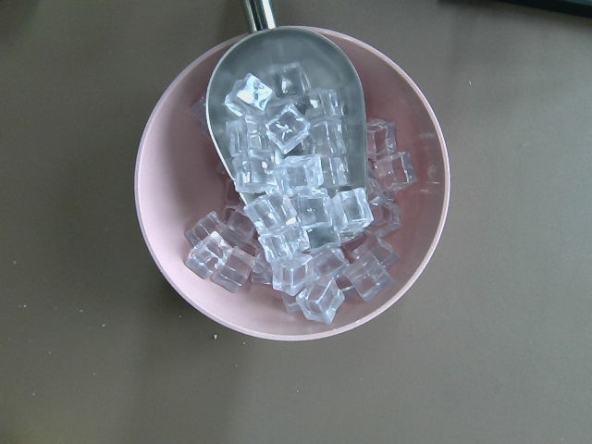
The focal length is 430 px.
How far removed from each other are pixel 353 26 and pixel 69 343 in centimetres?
37.0

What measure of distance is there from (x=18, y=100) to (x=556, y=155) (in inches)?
18.45

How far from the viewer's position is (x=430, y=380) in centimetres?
36.2

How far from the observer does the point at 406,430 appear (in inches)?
14.27

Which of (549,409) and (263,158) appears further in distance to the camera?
(549,409)

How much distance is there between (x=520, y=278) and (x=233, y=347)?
0.821 feet

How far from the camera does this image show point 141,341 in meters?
0.372

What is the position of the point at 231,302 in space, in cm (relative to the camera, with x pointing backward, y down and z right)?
(-30.1, 5.7, -4.6)

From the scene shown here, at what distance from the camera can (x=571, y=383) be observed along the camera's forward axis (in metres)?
0.357

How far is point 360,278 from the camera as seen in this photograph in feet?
0.955

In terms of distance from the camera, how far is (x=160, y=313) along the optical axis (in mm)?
372

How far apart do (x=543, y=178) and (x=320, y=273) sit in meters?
0.216

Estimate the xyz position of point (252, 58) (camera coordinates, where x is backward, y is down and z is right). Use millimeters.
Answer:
(-272, -103, -29)

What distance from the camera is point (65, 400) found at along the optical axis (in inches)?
14.73

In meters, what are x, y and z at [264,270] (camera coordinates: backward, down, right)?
(-0.315, 0.037, -0.024)

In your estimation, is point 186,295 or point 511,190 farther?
point 511,190

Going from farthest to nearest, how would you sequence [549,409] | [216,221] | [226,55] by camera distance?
[549,409], [216,221], [226,55]

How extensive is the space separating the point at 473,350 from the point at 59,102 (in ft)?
1.370

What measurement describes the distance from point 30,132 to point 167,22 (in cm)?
15.6

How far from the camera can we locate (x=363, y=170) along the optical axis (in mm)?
278

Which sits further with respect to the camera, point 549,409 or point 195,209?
point 549,409

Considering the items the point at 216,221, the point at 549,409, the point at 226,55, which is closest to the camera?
the point at 226,55

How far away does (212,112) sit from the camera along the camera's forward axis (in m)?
0.274
